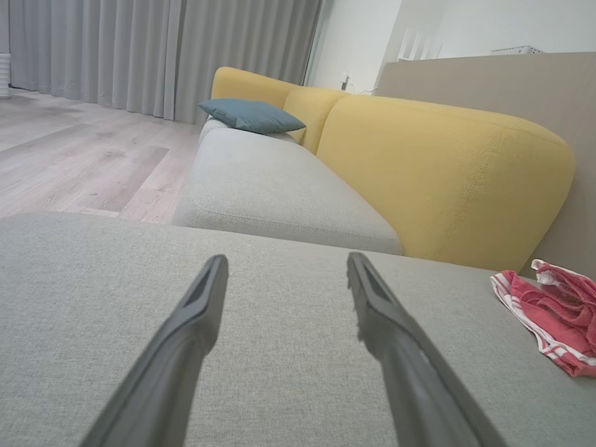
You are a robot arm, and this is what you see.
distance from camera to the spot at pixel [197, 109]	343.1 cm
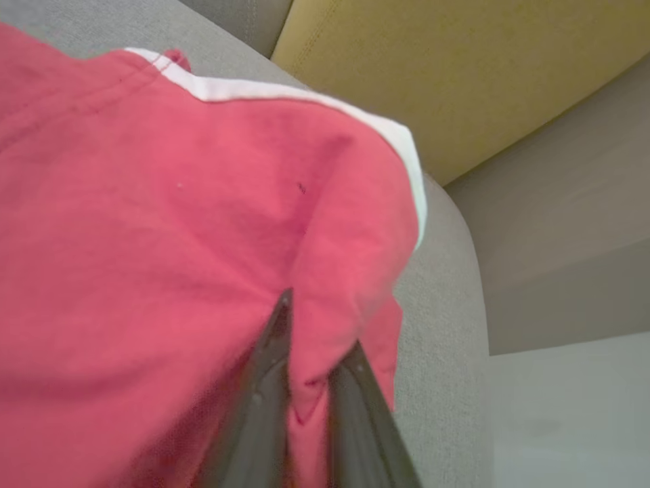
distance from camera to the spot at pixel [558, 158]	41.0 cm
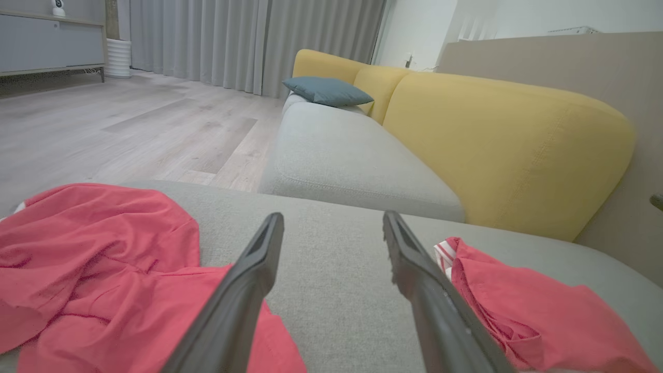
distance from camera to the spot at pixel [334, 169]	65.3 cm
